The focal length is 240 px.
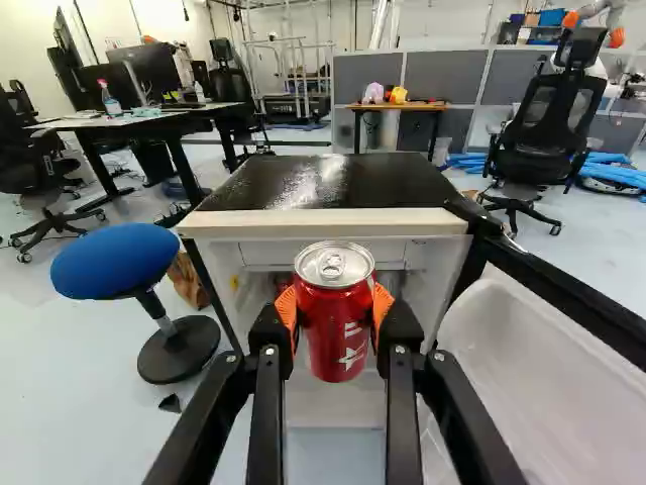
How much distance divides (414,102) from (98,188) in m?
3.812

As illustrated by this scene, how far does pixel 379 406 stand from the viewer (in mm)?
826

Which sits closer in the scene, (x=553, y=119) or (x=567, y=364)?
(x=567, y=364)

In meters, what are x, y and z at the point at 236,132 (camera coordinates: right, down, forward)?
(-1.110, -1.385, 2.795)

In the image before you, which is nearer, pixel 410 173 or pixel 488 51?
pixel 410 173

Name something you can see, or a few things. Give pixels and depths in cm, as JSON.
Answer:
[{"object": "red drink can", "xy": [339, 342], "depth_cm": 17.8}]

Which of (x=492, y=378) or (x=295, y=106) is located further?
(x=295, y=106)

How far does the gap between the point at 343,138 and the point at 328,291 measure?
3648 mm

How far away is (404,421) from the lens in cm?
9.4

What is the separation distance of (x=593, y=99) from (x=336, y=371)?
1.972 m

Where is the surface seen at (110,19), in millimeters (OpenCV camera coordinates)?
(-4685, -4911, 4801)

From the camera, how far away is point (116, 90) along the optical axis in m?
1.743

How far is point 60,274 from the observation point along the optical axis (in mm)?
601

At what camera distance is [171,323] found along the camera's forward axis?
936mm

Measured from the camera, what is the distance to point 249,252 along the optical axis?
48.3 cm

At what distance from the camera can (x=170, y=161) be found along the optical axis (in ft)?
10.272

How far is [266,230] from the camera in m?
0.361

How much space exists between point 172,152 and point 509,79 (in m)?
3.279
